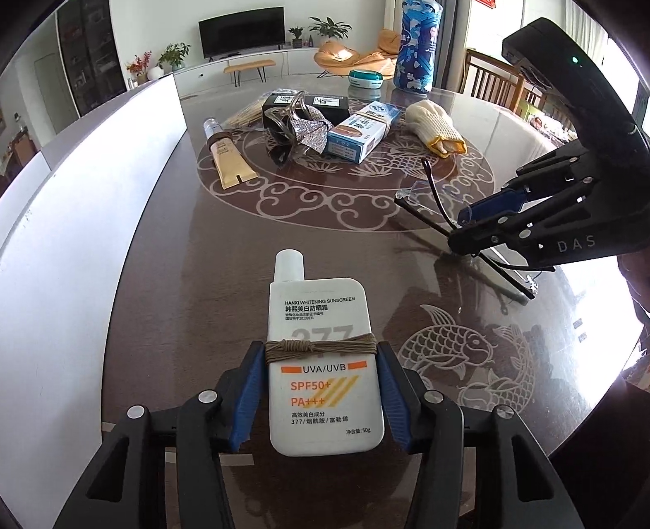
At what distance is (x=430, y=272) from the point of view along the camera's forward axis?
0.16 m

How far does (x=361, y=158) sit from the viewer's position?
0.23 m

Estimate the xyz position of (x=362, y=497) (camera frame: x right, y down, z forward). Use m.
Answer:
(0.019, 0.110, 0.082)

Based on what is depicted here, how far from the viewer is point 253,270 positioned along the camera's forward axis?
159 mm

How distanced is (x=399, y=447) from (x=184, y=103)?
0.67m

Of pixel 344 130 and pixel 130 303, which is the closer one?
pixel 130 303

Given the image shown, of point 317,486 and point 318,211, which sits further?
point 318,211

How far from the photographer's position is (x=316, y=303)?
123mm

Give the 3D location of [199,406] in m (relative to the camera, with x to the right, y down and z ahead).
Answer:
(-0.041, 0.045, 0.066)

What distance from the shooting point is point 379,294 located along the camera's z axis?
5.92 inches

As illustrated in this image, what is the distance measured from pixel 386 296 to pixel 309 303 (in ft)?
0.17

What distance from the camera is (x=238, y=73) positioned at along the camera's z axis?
193.1 centimetres

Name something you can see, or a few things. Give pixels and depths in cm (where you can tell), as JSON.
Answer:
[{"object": "white container wall", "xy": [76, 244]}, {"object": "white sunscreen bottle", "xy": [320, 310], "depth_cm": 12.1}, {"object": "glasses", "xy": [424, 194]}]

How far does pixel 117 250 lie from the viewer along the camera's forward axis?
0.15m

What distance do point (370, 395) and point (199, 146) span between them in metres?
0.32

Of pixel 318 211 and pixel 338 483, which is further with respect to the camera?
pixel 318 211

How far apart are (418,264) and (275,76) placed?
9.326 feet

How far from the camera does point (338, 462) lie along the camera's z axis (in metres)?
0.09
